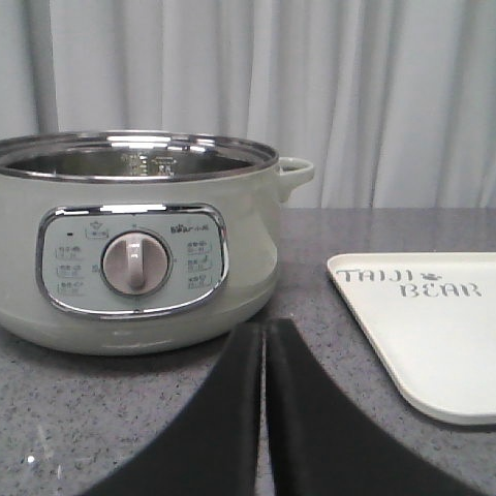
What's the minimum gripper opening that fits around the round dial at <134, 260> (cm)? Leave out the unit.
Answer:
4.0
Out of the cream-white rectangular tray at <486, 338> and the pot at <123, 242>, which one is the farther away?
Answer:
cream-white rectangular tray
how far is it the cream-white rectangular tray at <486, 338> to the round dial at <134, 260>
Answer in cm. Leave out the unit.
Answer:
28.3
